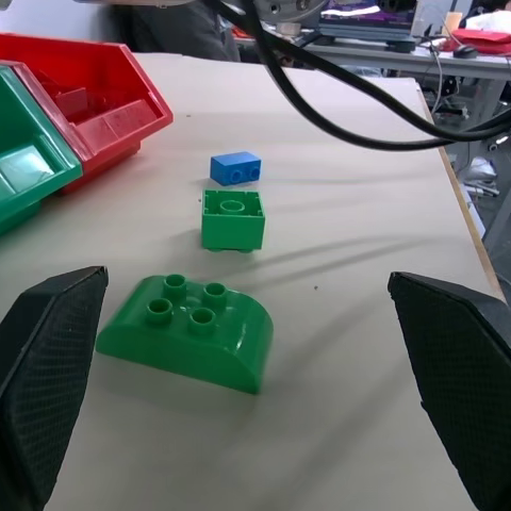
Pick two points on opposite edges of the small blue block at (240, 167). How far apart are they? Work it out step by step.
Real size ≈ 3.5 cm
Opposite edges: (210, 172), (260, 165)
Size in pixels = √((260 - 210)² + (172 - 165)²) = 50 px
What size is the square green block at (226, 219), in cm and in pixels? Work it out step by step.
Real size ≈ 3.1 cm
Opposite edges: (202, 219), (264, 221)
Size in pixels = √((264 - 202)² + (221 - 219)²) = 62 px
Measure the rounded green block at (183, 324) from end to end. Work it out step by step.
Real size ≈ 5.7 cm
Opposite edges: (120, 307), (268, 347)
Size in pixels = √((268 - 120)² + (347 - 307)²) = 153 px
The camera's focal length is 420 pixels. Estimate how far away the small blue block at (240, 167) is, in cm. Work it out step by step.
Depth = focal length · real size / size in pixels = 420 · 3.5 / 50 = 29.4 cm
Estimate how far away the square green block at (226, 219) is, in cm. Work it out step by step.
Depth = focal length · real size / size in pixels = 420 · 3.1 / 62 = 21.0 cm
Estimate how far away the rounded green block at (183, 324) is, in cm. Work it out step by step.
Depth = focal length · real size / size in pixels = 420 · 5.7 / 153 = 15.6 cm
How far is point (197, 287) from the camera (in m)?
0.163
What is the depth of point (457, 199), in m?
0.288
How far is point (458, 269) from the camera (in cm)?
21.5
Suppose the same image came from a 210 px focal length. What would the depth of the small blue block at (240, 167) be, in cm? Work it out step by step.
Depth = focal length · real size / size in pixels = 210 · 3.5 / 50 = 14.7 cm
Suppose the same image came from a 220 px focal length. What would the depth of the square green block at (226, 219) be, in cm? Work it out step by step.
Depth = focal length · real size / size in pixels = 220 · 3.1 / 62 = 11.0 cm
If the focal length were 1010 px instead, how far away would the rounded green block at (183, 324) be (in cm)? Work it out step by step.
Depth = focal length · real size / size in pixels = 1010 · 5.7 / 153 = 37.6 cm
